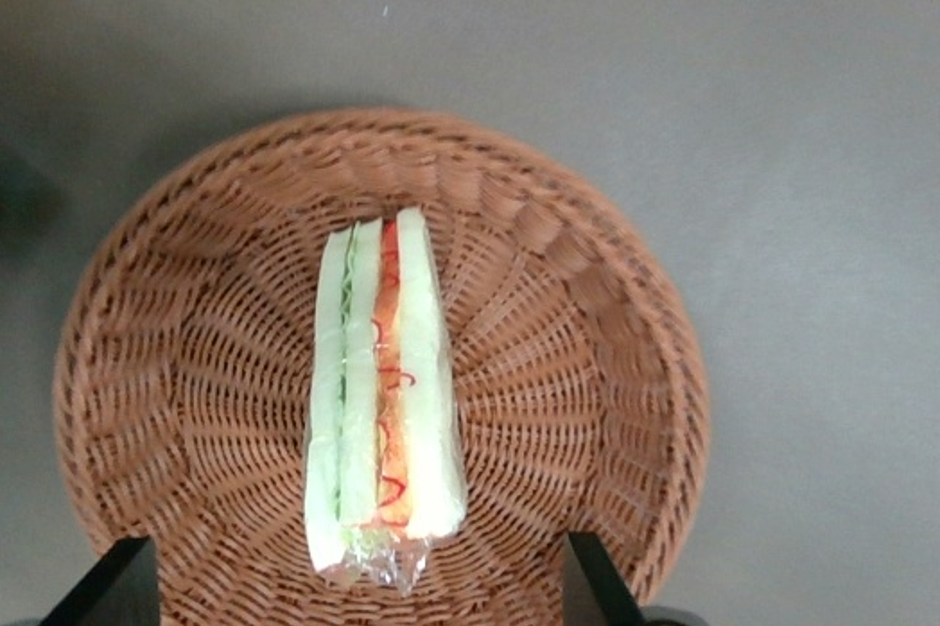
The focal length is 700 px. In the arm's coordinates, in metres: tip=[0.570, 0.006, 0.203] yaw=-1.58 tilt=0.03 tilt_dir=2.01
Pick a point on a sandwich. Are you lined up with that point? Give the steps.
Sandwich: pixel (388, 391)
Spot straight below the gripper: (430, 404)
Offset right in the image ≈ -0.016 m
Offset up in the image ≈ 0.004 m
Image right, in the arm's axes = (cos(yaw), sin(yaw)) = (cos(-1.58), sin(-1.58)) = (-0.009, -1.000)
Image up, in the arm's axes = (-sin(yaw), cos(yaw)) = (1.000, -0.009)
Move = offset right × image right + offset up × image up = -0.016 × (-0.009, -1.000) + 0.004 × (1.000, -0.009) = (0.004, 0.016) m
Goal = tip + move = (0.570, 0.006) + (0.004, 0.016) = (0.574, 0.022) m
Distance to move = √(0.004² + 0.016²) = 0.016 m
Lined up (within 0.02 m)? 0.016 < 0.02, so yes
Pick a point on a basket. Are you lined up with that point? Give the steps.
Basket: pixel (201, 409)
Spot straight below the gripper: (430, 404)
Offset right in the image ≈ -0.122 m
Offset up in the image ≈ -0.030 m
Image right, in the arm's axes = (cos(yaw), sin(yaw)) = (cos(-1.58), sin(-1.58)) = (-0.009, -1.000)
Image up, in the arm's axes = (-sin(yaw), cos(yaw)) = (1.000, -0.009)
Move = offset right × image right + offset up × image up = -0.122 × (-0.009, -1.000) + (-0.030) × (1.000, -0.009) = (-0.029, 0.122) m
Goal = tip + move = (0.570, 0.006) + (-0.029, 0.122) = (0.541, 0.128) m
Distance to move = √((-0.029)² + 0.122²) = 0.125 m
Lined up (within 0.02 m)? 0.125 ≥ 0.02, so no
